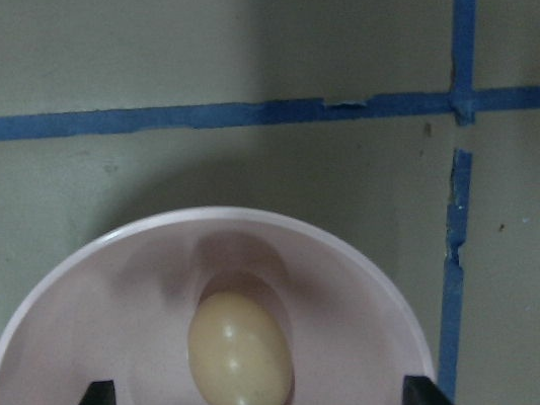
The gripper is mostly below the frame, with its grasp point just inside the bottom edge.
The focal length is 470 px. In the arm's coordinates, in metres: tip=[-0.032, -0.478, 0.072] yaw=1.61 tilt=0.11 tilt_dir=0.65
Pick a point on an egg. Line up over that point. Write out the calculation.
Egg: pixel (239, 353)
Going straight down, the gripper lands at: (244, 350)
Offset right in the image ≈ -0.002 m
Offset up in the image ≈ -0.002 m
Image right, in the arm's axes = (cos(yaw), sin(yaw)) = (cos(1.61), sin(1.61)) = (-0.039, 0.999)
Image up, in the arm's axes = (-sin(yaw), cos(yaw)) = (-0.999, -0.039)
Move = offset right × image right + offset up × image up = -0.002 × (-0.039, 0.999) + (-0.002) × (-0.999, -0.039) = (0.002, -0.002) m
Target = tip + move = (-0.032, -0.478) + (0.002, -0.002) = (-0.030, -0.480) m
Distance to move = √(0.002² + (-0.002)²) = 0.003 m
Lined up before moving (within 0.02 m)? 0.003 < 0.02, so yes
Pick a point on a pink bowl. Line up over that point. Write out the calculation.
Pink bowl: pixel (108, 315)
Going straight down, the gripper lands at: (244, 350)
Offset right in the image ≈ -0.057 m
Offset up in the image ≈ 0.009 m
Image right, in the arm's axes = (cos(yaw), sin(yaw)) = (cos(1.61), sin(1.61)) = (-0.039, 0.999)
Image up, in the arm's axes = (-sin(yaw), cos(yaw)) = (-0.999, -0.039)
Move = offset right × image right + offset up × image up = -0.057 × (-0.039, 0.999) + 0.009 × (-0.999, -0.039) = (-0.007, -0.057) m
Target = tip + move = (-0.032, -0.478) + (-0.007, -0.057) = (-0.039, -0.535) m
Distance to move = √((-0.007)² + (-0.057)²) = 0.057 m
Lined up before moving (within 0.02 m)? 0.057 ≥ 0.02, so no
